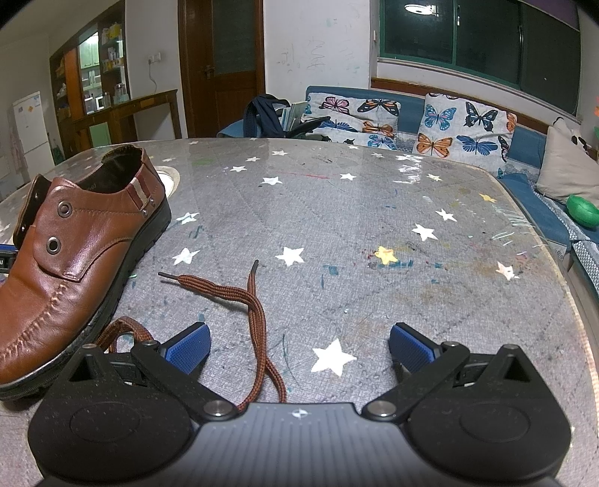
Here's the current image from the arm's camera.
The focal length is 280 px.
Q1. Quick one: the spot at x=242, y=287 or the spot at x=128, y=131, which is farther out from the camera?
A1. The spot at x=128, y=131.

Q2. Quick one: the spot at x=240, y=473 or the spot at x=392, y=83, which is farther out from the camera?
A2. The spot at x=392, y=83.

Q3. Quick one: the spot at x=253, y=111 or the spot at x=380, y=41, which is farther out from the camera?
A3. The spot at x=380, y=41.

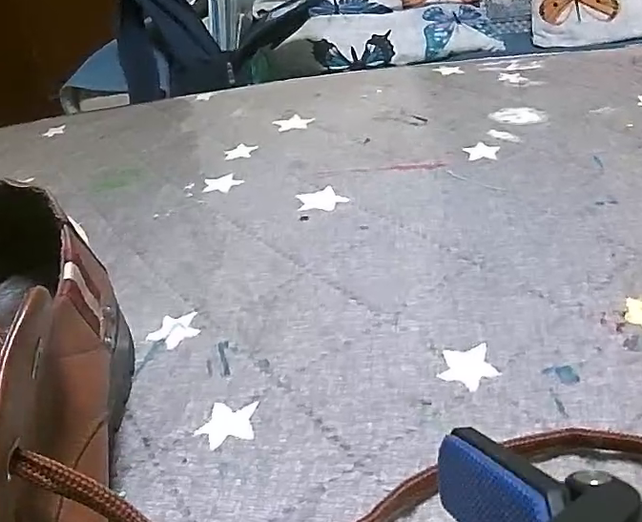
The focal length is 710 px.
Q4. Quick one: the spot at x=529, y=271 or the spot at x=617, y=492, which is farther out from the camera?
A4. The spot at x=529, y=271.

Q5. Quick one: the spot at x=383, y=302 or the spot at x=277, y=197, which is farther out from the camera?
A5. The spot at x=277, y=197.

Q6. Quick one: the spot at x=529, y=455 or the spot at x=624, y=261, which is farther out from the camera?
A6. The spot at x=624, y=261.

